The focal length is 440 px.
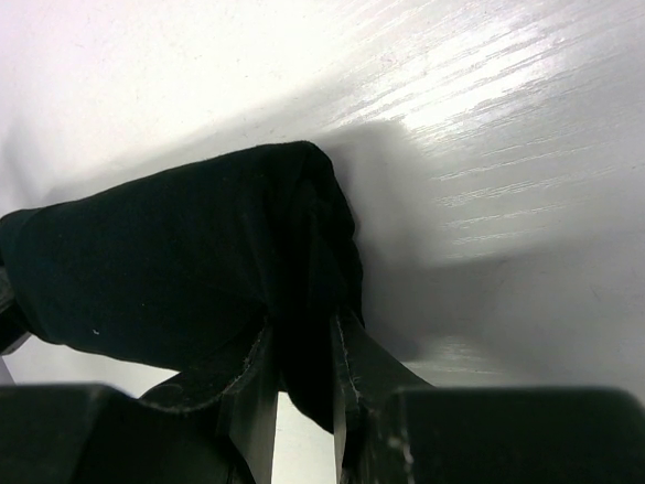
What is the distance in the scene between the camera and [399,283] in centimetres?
14.5

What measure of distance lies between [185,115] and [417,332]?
5.10 inches

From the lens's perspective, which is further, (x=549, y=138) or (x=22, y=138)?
(x=22, y=138)

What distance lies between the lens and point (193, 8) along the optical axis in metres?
0.17

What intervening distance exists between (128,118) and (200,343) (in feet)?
0.40

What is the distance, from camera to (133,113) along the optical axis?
20.9cm

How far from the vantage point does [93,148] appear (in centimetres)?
24.3

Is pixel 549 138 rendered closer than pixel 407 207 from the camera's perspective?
Yes

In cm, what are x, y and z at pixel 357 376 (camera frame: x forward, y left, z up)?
(8.1, -0.7, -2.5)

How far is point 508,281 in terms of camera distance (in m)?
0.12

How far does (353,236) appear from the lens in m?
0.15

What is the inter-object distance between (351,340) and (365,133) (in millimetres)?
66

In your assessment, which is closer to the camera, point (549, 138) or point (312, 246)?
point (549, 138)

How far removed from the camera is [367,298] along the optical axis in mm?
155

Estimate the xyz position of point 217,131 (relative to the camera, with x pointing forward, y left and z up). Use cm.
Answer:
(17.7, 4.2, 4.4)

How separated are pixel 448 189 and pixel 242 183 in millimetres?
62

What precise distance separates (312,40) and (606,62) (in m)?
0.08

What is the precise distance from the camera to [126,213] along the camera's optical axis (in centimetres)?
16.5

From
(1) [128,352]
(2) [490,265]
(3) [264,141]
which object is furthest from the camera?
(1) [128,352]

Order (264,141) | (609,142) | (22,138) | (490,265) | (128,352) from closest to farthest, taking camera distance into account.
1. (609,142)
2. (490,265)
3. (264,141)
4. (128,352)
5. (22,138)

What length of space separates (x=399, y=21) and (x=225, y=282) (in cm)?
9.6

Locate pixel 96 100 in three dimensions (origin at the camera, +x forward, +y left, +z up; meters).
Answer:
(0.226, 0.118, 0.073)

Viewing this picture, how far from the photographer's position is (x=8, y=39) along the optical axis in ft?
0.87
